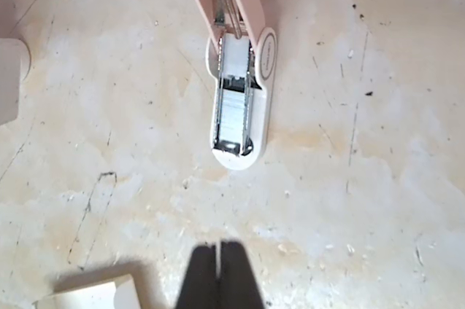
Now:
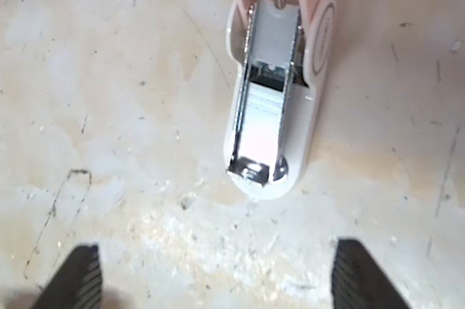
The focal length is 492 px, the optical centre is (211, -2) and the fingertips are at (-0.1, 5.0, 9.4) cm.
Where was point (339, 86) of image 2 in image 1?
[282, 87]
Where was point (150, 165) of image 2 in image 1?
[159, 161]
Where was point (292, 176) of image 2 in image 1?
[256, 152]
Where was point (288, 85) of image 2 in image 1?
[248, 89]
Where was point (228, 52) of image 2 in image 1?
[208, 72]
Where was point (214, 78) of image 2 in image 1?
[200, 93]
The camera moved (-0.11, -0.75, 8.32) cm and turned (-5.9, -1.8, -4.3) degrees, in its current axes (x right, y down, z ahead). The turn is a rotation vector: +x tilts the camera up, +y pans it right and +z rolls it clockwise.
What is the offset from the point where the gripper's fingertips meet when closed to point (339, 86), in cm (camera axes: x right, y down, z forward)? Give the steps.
In image 1: (282, 87)
Lens distortion: small
Corrected for the turn = (282, 87) rotated by (5.9, 1.8, 4.3) degrees = (292, 41)
Shift in x = 292 - 339 = -47 px
Pixels from centre = 292 - 211 = 81 px
Depth = (focal length · move right - pixels from centre · move ahead) / shift = (492 · (-0.11) - 81 · 8.32) / (-47) = (-54.12 - 673.92) / (-47) = -728.04 / (-47) = 15.5 cm
Right of the camera ≈ 4.0 cm
Down from the camera ≈ 2.6 cm
Offset = (right, down, depth) - fingertips = (4.0, 2.6, 15.5) - (-0.1, 5.0, 9.4) = (4.1, -2.4, 6.1) cm
If I closed now, would that point be between the fingertips? no
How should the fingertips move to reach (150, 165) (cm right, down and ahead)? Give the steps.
In image 1: (159, 161)
Lens distortion: small
Corrected for the turn = (159, 161) rotated by (5.9, 1.8, 4.3) degrees = (166, 102)
Shift in y = 102 - 165 = -63 px
Pixels from centre = 102 - (-2) = 104 px
Depth = (focal length · move down - pixels from centre · move ahead) / shift = (492 · (-0.75) - 104 · 8.32) / (-63) = (-369 - 865.28) / (-63) = -1234.28 / (-63) = 19.6 cm
Right of the camera ≈ -2.5 cm
Down from the camera ≈ 6.2 cm
Offset = (right, down, depth) - fingertips = (-2.5, 6.2, 19.6) - (-0.1, 5.0, 9.4) = (-2.4, 1.2, 10.2) cm
If I closed now, would that point be between the fingertips? no
